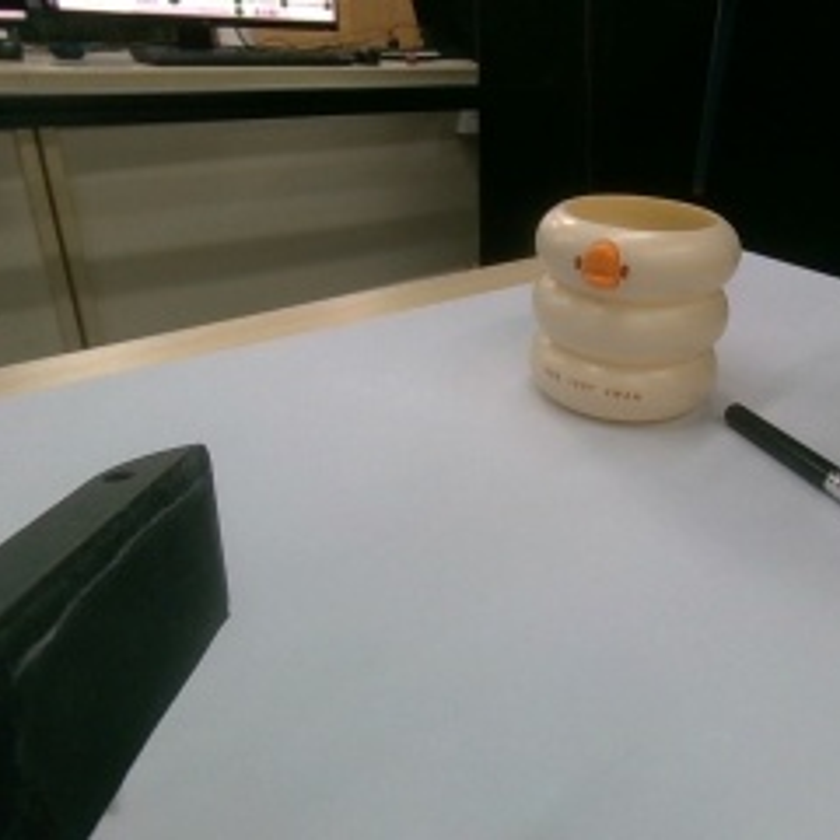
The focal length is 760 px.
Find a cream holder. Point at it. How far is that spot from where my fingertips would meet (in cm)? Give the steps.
Where the fingertips would meet: pixel (576, 471), depth: about 11.4 cm
Cream holder: pixel (631, 306), depth: about 36.0 cm
Forward = object depth - fingertip depth = 36.0 - 11.4 = 24.6 cm
Right of the fingertips: about 4.7 cm
Down from the fingertips: about -6.2 cm
Distance = sqrt(forward^2 + right^2 + down^2) = sqrt(24.6^2 + 4.7^2 + (-6.2)^2) = 25.8 cm
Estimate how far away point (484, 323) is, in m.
0.507
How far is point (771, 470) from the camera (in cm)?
35.7
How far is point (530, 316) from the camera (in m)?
0.524
